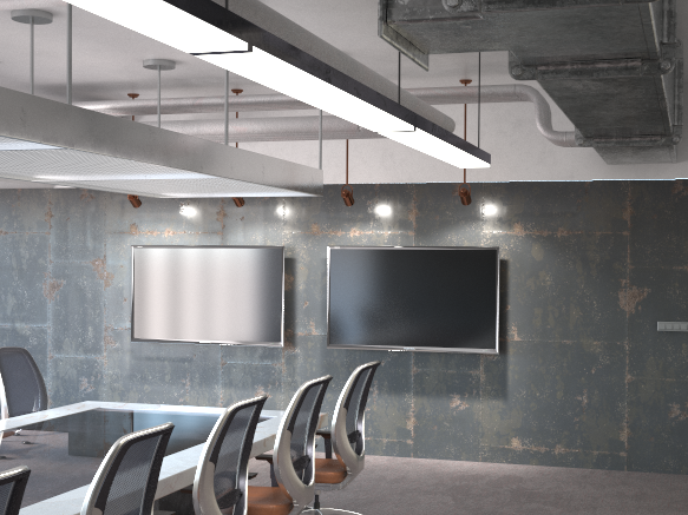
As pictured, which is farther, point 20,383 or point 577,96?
point 20,383

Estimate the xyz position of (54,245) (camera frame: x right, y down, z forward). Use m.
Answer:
(-2.95, -0.12, 10.83)

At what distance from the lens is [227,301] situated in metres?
10.1

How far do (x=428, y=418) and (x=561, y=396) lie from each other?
1232 millimetres

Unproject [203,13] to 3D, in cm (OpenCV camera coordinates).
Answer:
(-39, -69, 298)

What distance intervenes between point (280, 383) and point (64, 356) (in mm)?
2375

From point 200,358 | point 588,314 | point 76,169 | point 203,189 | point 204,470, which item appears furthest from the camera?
point 200,358

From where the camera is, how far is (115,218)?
10.6 metres

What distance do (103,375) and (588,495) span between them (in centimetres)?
510

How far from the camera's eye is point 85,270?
10.7 meters

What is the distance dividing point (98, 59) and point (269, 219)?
251 centimetres

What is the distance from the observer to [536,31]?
3.94 m

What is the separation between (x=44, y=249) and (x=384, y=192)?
12.0ft

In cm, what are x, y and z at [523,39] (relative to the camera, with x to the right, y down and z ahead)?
(70, -85, 409)

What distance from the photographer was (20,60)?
8292mm

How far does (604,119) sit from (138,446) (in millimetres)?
3584

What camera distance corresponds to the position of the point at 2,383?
7400 mm

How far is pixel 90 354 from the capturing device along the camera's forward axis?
1069cm

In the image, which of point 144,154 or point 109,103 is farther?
point 109,103

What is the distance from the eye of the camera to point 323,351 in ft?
32.4

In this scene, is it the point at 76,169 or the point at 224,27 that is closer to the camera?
the point at 224,27

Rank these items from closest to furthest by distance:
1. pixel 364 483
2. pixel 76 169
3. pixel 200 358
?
1. pixel 76 169
2. pixel 364 483
3. pixel 200 358

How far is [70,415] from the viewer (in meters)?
7.15
